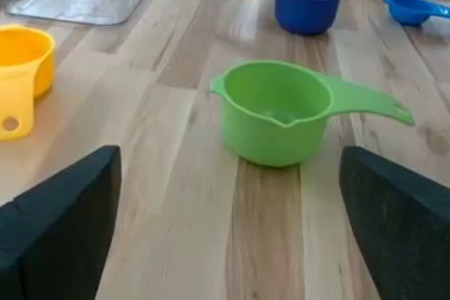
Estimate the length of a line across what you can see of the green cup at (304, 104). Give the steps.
True size ≈ 11.1 cm
Edge pixels: (223, 124), (370, 89)
Size in pixels = √((370 - 223)² + (124 - 89)²) = 151 px
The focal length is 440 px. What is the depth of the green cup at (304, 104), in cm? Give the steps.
Distance from the camera = focal length × true size / size in pixels = 440 × 11.1 / 151 = 32.3 cm
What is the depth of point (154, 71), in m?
0.415
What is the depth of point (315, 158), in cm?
32.3
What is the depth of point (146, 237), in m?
0.256
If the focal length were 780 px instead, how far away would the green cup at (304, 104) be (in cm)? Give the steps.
Distance from the camera = focal length × true size / size in pixels = 780 × 11.1 / 151 = 57.3 cm
